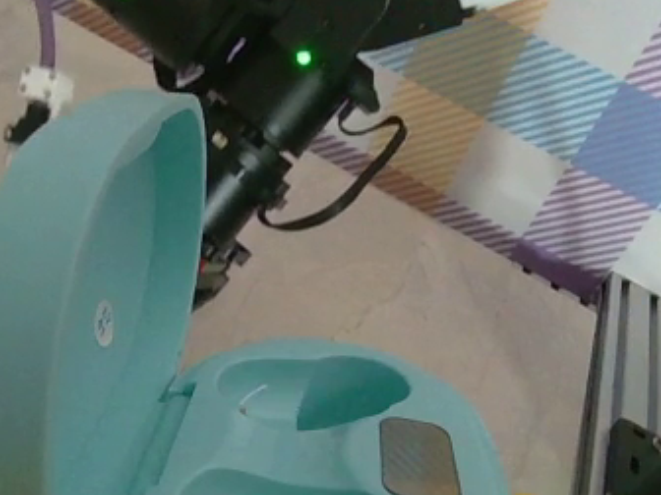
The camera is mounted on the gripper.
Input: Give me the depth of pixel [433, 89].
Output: about 727mm
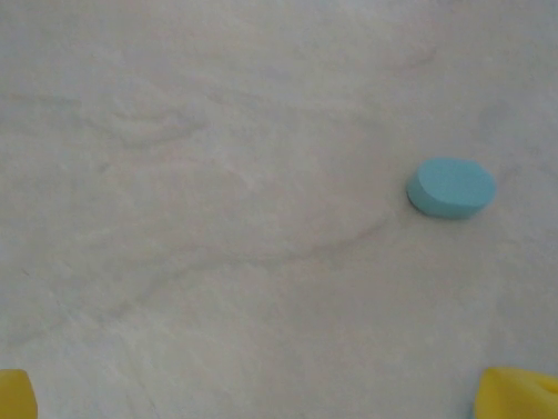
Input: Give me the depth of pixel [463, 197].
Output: about 318mm
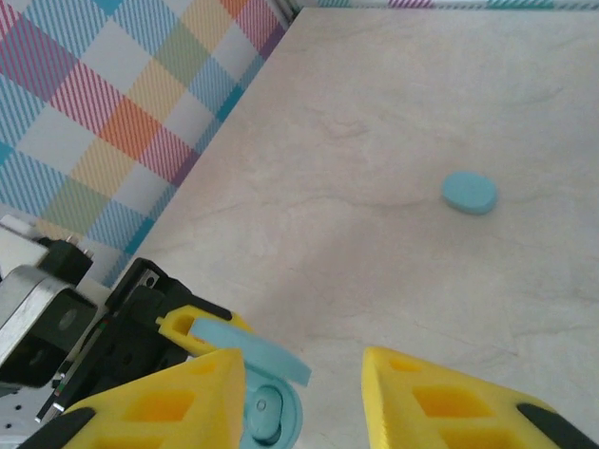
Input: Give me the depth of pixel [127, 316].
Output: about 202mm
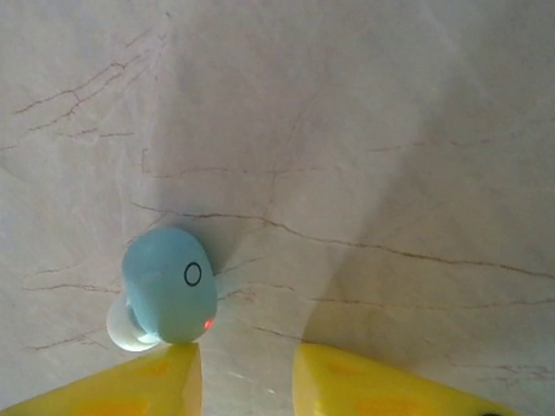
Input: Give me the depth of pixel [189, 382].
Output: about 78mm
